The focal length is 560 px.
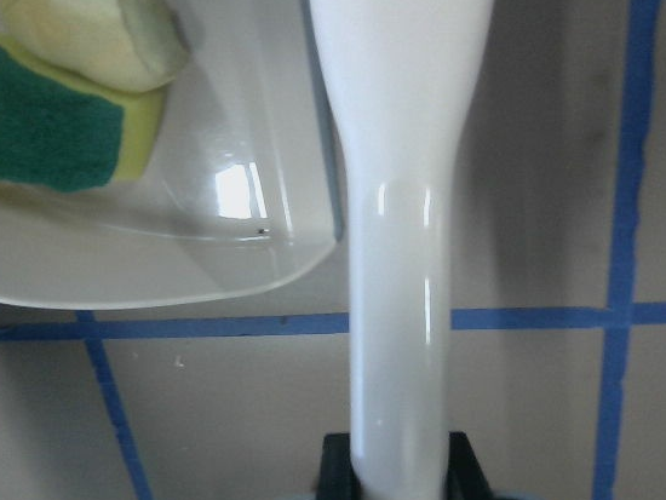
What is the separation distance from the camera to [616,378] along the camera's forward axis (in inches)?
9.07

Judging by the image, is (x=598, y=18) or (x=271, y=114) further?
(x=271, y=114)

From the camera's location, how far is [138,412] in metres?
0.29

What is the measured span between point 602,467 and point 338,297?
145mm

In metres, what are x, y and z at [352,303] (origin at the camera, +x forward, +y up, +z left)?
(0.131, -0.012, -0.005)

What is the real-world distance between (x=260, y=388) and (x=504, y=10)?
19.2cm

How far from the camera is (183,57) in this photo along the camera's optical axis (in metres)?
0.21

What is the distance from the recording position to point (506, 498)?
116 millimetres

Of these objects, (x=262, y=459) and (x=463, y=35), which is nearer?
(x=463, y=35)

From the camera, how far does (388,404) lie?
0.13m

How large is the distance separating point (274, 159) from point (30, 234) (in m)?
0.11

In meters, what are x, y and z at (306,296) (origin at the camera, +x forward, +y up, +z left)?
(0.245, -0.020, 0.011)

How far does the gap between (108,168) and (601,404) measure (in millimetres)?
225

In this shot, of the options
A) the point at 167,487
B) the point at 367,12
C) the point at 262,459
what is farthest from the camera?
the point at 167,487

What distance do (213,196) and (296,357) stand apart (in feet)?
0.27

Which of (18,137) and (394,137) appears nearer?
(394,137)

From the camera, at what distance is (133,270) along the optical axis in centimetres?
24.4

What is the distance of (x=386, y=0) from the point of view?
112mm

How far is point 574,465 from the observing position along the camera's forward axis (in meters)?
0.25

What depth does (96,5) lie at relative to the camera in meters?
0.19

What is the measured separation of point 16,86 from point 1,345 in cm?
15.5

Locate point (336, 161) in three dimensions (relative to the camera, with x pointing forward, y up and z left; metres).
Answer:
(0.218, 0.034, -0.001)

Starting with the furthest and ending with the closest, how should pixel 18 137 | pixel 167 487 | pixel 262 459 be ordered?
pixel 167 487 → pixel 262 459 → pixel 18 137
